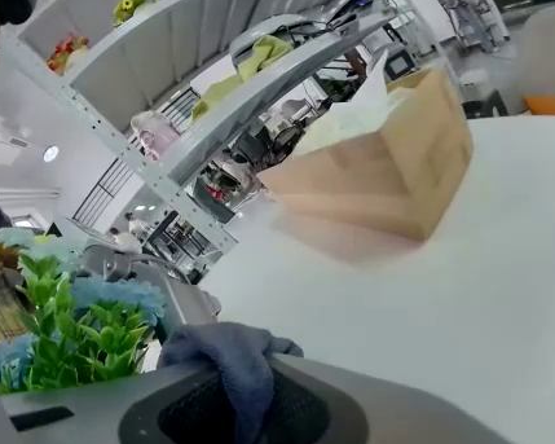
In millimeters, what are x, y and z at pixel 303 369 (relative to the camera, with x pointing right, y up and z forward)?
(13, -64, 71)

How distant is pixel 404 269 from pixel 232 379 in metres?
0.124

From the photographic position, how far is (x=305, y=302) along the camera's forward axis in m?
0.158

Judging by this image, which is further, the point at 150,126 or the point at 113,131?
the point at 150,126

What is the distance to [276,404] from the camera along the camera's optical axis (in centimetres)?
6.9

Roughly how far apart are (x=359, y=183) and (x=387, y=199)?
0.023 m

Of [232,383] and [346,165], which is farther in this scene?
[346,165]

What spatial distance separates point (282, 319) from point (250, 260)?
0.492 feet

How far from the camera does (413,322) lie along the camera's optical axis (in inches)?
3.57

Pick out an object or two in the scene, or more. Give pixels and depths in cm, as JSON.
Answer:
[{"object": "grey-blue cloth", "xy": [233, 365], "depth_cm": 7.1}]

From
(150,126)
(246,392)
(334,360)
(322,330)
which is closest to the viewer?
(246,392)

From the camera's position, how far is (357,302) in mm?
126

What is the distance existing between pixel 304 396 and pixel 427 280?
98mm

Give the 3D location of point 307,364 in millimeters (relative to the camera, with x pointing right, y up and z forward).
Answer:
(16, -65, 76)

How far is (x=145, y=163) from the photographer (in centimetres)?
43.8

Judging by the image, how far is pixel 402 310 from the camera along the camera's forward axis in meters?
0.101

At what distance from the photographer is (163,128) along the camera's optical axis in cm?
49.0

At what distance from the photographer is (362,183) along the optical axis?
0.134 meters
